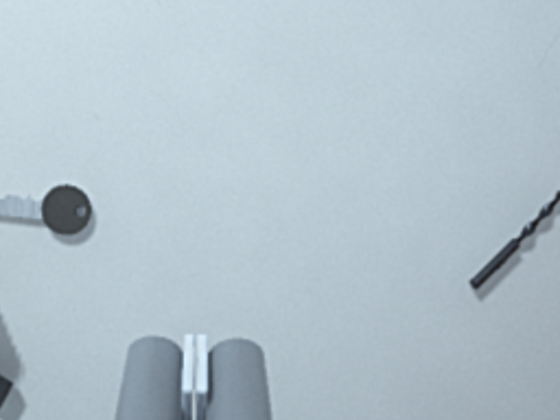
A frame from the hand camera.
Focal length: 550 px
1. Camera-to-key near x=47, y=208 range?
[A] 0.07 m
[B] 0.12 m
[C] 0.19 m
C
2. Estimate the distance from the camera to the spot at pixel x=383, y=112.
[A] 0.22 m
[B] 1.06 m
[C] 0.63 m
[D] 0.37 m
A
3. Need depth of the spot at pixel x=318, y=311 from the camera.
[A] 0.21 m
[B] 0.83 m
[C] 0.33 m
[D] 0.53 m
A
4. depth from camera for the spot at pixel x=217, y=289
[A] 0.21 m
[B] 1.23 m
[C] 0.68 m
[D] 0.37 m
A
5. Need depth of the spot at pixel x=283, y=75 from the camera.
[A] 0.79 m
[B] 0.21 m
[C] 0.41 m
B
6. What's the distance to the spot at pixel x=12, y=62 from the camera position?
[A] 0.09 m
[B] 0.42 m
[C] 0.88 m
[D] 0.19 m
D
